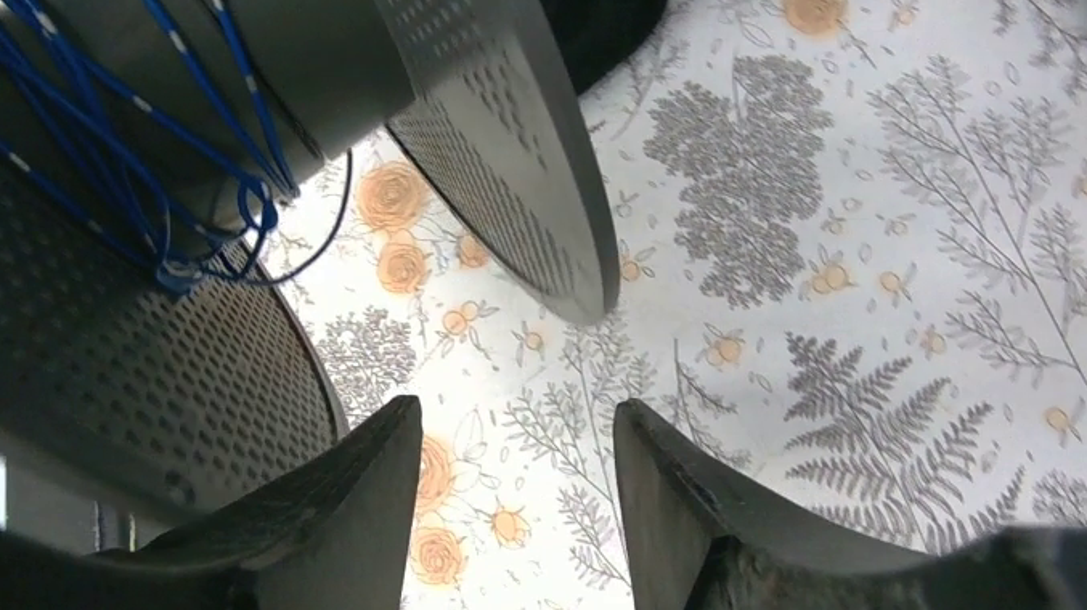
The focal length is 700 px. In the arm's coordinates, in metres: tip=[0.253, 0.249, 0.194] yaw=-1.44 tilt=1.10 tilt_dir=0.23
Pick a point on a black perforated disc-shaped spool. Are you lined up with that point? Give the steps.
Black perforated disc-shaped spool: at (156, 394)
Where the gripper would land, going straight down: (595, 451)
Error right in the image ≈ -0.037 m
Error up in the image ≈ -0.003 m
Image right, in the arm's axes = (cos(yaw), sin(yaw)) = (cos(-1.44), sin(-1.44)) = (0.130, -0.991)
Image up, in the arm's axes = (-sin(yaw), cos(yaw)) = (0.991, 0.130)
Move = error right × image right + error up × image up = -0.037 × (0.130, -0.991) + (-0.003) × (0.991, 0.130) = (-0.008, 0.036) m
Target = tip + move = (0.253, 0.249) + (-0.008, 0.036) = (0.245, 0.285) m
Length of the move = √((-0.008)² + 0.036²) = 0.037 m
Lined up (within 0.02 m)? 0.037 ≥ 0.02, so no
